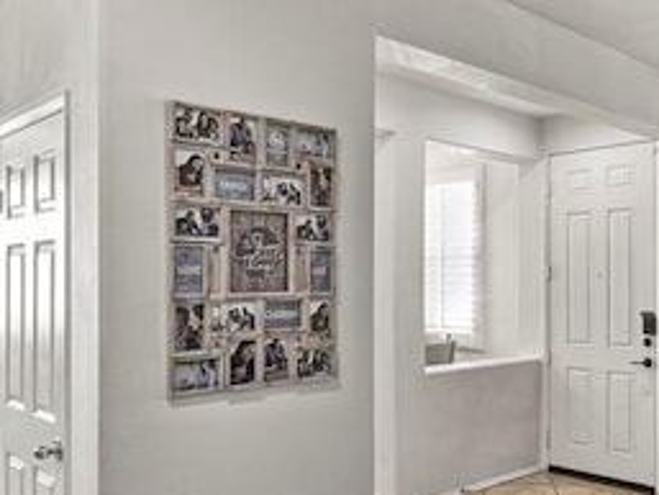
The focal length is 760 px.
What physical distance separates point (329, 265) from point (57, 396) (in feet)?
3.12

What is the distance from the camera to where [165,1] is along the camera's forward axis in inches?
92.2

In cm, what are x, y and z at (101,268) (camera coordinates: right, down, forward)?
(-59, 6, 222)

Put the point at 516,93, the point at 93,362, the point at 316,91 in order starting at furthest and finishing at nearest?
the point at 516,93, the point at 316,91, the point at 93,362

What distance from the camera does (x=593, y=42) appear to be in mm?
3666

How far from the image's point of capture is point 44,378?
109 inches

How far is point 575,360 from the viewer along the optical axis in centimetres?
515

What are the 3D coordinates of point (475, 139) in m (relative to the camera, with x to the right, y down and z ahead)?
(1.00, -0.72, 5.01)

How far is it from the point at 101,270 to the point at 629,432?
151 inches

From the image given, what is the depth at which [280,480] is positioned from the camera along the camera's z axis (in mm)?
2480

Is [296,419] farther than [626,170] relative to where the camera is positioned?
No

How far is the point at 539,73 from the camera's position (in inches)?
133

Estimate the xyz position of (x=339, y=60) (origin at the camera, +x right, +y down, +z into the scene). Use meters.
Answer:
(0.06, -0.64, 2.67)

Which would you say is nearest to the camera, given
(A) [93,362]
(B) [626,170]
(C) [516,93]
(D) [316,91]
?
(A) [93,362]

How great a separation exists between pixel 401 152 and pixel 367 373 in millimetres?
2219

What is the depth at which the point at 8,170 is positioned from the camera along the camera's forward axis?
3119 millimetres

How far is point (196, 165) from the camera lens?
236 centimetres

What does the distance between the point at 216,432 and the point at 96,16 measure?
47.8 inches

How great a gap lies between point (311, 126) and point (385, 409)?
2.41 meters

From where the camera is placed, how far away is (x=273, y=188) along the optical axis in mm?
2496

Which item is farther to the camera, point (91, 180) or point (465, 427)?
point (465, 427)

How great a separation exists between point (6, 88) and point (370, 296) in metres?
1.55

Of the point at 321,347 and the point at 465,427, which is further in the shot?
the point at 465,427
